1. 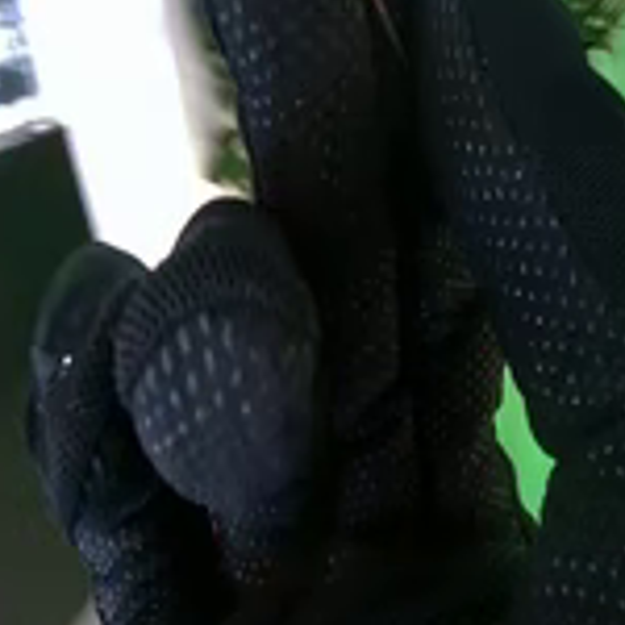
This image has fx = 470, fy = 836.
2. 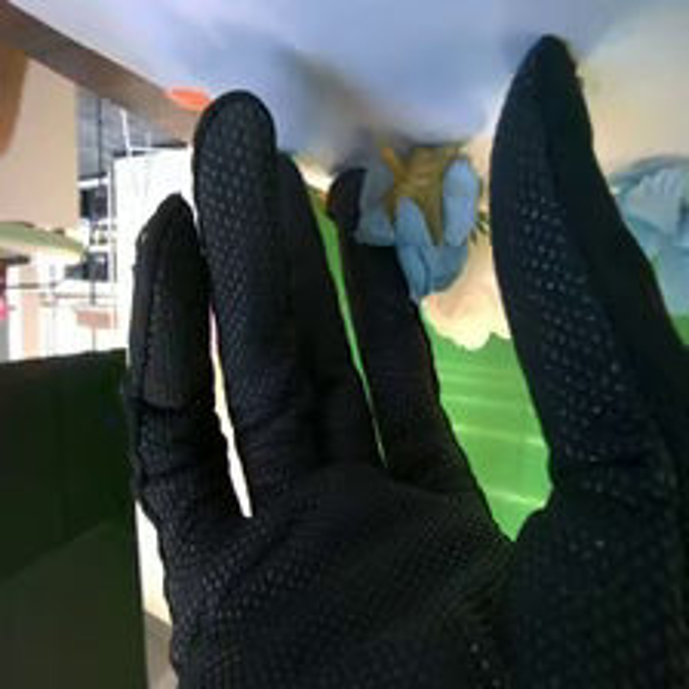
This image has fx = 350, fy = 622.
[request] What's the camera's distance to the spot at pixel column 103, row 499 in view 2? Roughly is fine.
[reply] approx. 21 in
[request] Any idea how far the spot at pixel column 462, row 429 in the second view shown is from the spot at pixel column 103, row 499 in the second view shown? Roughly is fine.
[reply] approx. 26 in
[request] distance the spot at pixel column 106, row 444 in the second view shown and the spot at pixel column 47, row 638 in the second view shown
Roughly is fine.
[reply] approx. 6 in
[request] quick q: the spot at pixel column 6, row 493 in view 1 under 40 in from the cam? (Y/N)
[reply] Y
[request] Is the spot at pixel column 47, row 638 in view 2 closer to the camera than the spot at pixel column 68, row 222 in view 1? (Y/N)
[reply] Y
